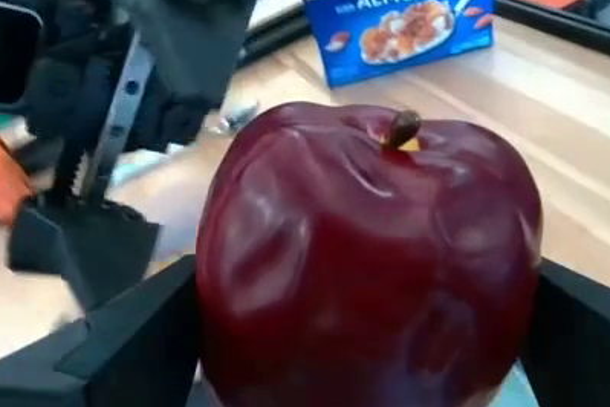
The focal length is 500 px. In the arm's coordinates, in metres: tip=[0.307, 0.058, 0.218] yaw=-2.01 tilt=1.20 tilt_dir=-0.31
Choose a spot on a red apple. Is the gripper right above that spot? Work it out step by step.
Red apple: pixel (369, 237)
Going straight down, the gripper lands at: (351, 274)
Offset right in the image ≈ 0.009 m
Offset up in the image ≈ -0.016 m (measured parallel to the ground, though from here the point appears above the landing spot)
Image right, in the arm's axes = (cos(yaw), sin(yaw)) = (cos(-2.01), sin(-2.01)) = (-0.425, -0.905)
Image up, in the arm's axes = (-sin(yaw), cos(yaw)) = (0.905, -0.425)
Move = offset right × image right + offset up × image up = 0.009 × (-0.425, -0.905) + (-0.016) × (0.905, -0.425) = (-0.018, -0.001) m
New position = tip + move = (0.307, 0.058) + (-0.018, -0.001) = (0.289, 0.057) m
Distance to move = √((-0.018)² + (-0.001)²) = 0.018 m
Lined up (within 0.02 m)? 0.018 < 0.02, so yes
